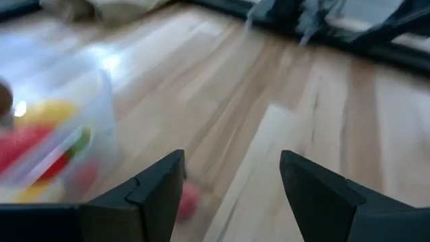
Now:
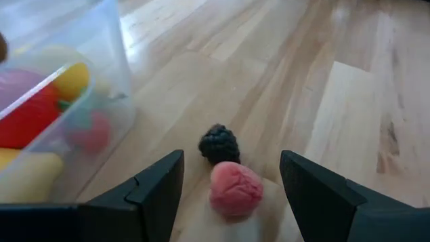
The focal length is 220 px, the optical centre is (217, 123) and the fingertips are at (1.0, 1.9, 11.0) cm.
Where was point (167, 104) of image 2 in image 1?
[138, 136]
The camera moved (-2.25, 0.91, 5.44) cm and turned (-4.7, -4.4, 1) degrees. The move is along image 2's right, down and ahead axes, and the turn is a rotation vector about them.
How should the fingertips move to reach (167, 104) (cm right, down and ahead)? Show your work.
Same point in image 1: (138, 136)
Lens distortion: small
With the camera's turn undone = (138, 136) rotated by (4.7, 4.4, -1) degrees = (157, 119)
Disparity in y = 119 - 104 = 15 px
Pixels from centre = 119 - 123 = -4 px
Depth = (focal length * move down - pixels from centre * move ahead) / disparity = (220 * 0.91 - (-4) * 5.44) / 15 = (200.2 - (-21.76)) / 15 = 221.96 / 15 = 14.8 cm
Right of the camera = (x - centre x) * depth / focal length = (167 - 217) * 14.8 / 220 = -3.4 cm
Down from the camera = (y - centre y) * depth / focal length = (104 - 123) * 14.8 / 220 = -1.3 cm
From the fingertips = (right, down, depth) - fingertips = (-3.4, -1.3, 14.8) - (1.0, 1.9, 11.0) = (-4.4, -3.2, 3.8) cm
If I closed now, would that point be between the fingertips? no
